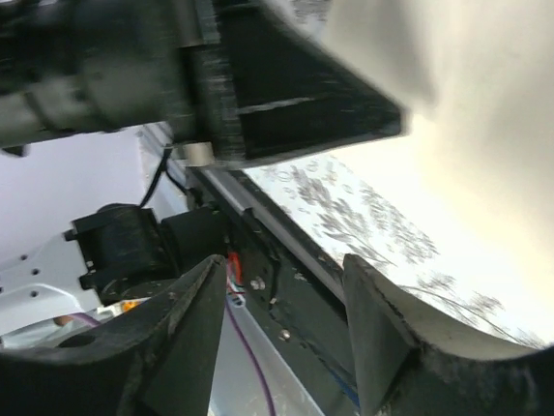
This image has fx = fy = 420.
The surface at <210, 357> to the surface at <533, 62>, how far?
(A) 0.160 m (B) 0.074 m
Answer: A
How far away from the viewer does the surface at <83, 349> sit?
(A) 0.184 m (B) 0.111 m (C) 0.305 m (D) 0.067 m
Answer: D
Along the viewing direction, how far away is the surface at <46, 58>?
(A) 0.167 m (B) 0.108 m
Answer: A
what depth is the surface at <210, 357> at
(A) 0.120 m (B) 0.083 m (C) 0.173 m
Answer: A
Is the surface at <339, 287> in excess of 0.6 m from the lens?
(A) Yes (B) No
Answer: B
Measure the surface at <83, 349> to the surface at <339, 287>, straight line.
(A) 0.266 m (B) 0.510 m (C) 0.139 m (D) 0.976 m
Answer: A
